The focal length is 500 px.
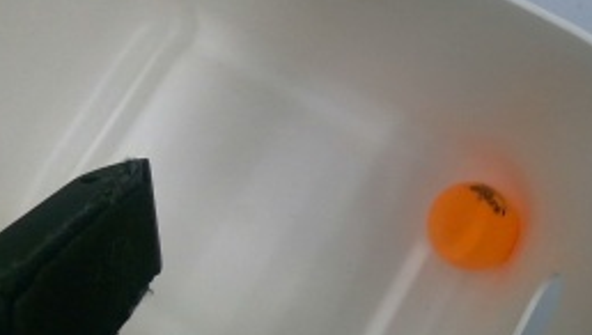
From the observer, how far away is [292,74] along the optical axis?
0.272m

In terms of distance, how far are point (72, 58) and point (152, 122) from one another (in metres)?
0.052

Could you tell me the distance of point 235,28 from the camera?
10.96 inches

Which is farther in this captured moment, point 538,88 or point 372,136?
point 372,136

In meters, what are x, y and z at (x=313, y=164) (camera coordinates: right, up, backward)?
(0.010, 0.002, -0.265)

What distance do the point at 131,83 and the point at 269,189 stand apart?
0.103 metres

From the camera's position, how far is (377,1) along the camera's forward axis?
0.498 ft

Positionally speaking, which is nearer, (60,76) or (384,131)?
(384,131)

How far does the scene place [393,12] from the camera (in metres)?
0.153

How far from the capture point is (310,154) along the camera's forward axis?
0.266m

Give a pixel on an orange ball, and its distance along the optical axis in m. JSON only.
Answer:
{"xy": [476, 223], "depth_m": 0.225}

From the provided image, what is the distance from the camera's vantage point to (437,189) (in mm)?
246

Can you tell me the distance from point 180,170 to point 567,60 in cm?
21.4

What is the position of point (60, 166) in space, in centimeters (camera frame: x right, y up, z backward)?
(-12.9, 0.1, -29.3)

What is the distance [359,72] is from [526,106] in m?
0.096

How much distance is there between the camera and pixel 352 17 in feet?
0.574

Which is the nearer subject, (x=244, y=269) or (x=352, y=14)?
(x=352, y=14)

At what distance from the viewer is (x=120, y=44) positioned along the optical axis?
0.292 m
